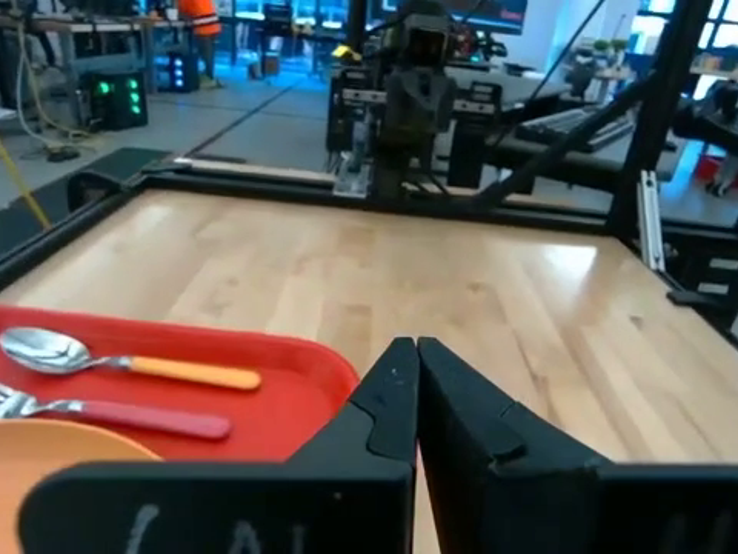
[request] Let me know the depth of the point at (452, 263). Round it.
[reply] The camera is separated from the point at (452, 263) by 62 centimetres.
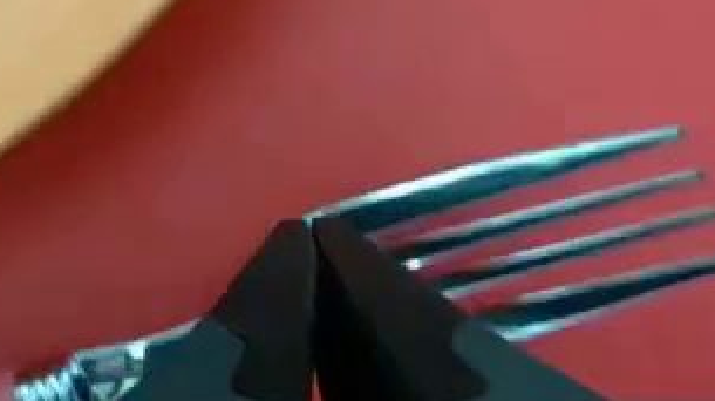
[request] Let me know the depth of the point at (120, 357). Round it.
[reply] The camera is separated from the point at (120, 357) by 12 centimetres.
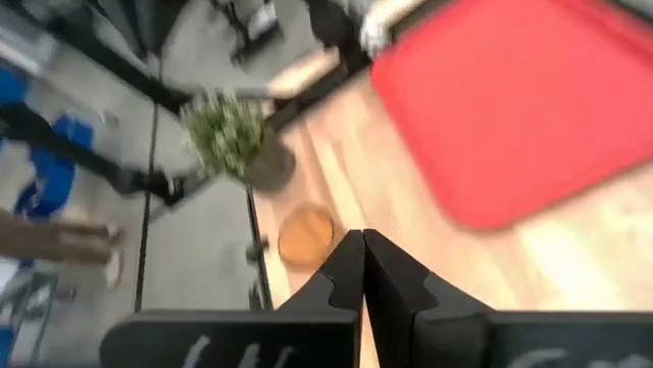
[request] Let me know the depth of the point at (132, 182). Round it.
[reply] The camera is separated from the point at (132, 182) by 80 centimetres.
